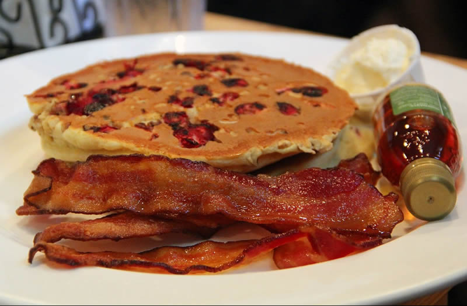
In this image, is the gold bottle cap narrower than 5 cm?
Yes.
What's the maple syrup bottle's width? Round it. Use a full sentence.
Side to side, the width of the maple syrup bottle is about 4 cm.
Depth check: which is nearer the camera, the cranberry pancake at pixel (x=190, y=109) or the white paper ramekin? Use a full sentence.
Between the cranberry pancake at pixel (x=190, y=109) and the white paper ramekin, the one closer to the camera is the cranberry pancake.
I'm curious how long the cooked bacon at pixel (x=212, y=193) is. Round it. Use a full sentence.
The true length of the cooked bacon at pixel (x=212, y=193), not its pixel size, is 15 cm.
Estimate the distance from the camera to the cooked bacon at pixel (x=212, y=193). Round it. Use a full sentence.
From the viewpoint of this photo, the cooked bacon at pixel (x=212, y=193) is 28 cm away.
